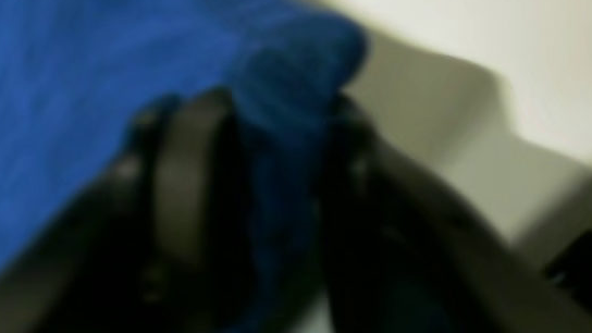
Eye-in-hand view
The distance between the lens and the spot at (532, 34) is 13 centimeters.
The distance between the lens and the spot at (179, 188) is 9 centimeters.
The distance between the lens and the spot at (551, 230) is 13 centimeters.
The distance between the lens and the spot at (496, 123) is 14 centimeters.
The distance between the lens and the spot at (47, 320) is 7 centimeters.
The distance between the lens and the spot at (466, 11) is 14 centimeters.
